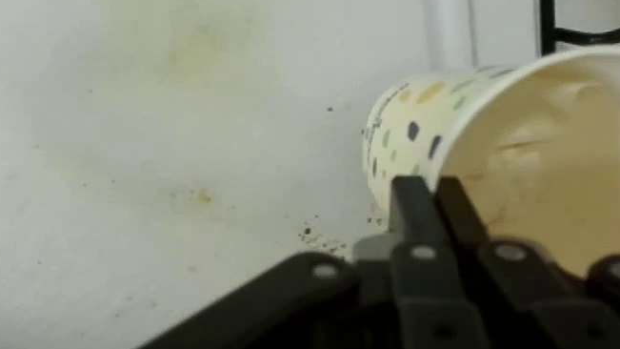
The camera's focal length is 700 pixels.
Does pixel (185, 257) fall at a range of less than 15 cm from the camera? (Y/N)
N
Is it the case that pixel (207, 148) lies farther from the camera than pixel (588, 346)? (Y/N)
Y
What's the z-distance of pixel (455, 277) from the camera?
Its depth is about 12.2 cm.
